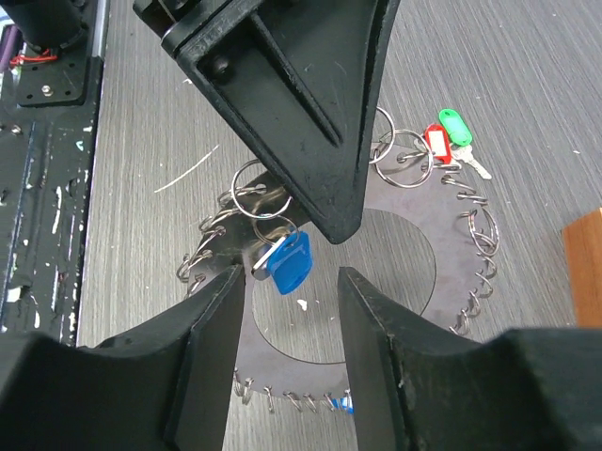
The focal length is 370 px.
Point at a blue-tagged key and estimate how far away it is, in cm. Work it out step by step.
Pixel: (289, 263)
Edge pixels: (274, 281), (309, 245)
Size in pixels = √((309 − 274)² + (281 − 245)²) = 50 px
Physical size ≈ 2.0 cm
Depth = focal length × physical size ÷ size in pixels = 370 × 2.0 ÷ 50 = 14.8 cm
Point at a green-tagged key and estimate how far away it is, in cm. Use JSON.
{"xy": [450, 119], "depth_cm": 38.6}
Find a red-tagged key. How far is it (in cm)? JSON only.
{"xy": [435, 135], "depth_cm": 37.6}
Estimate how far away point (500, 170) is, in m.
0.368
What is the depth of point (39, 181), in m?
0.359
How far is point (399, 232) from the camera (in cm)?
34.1
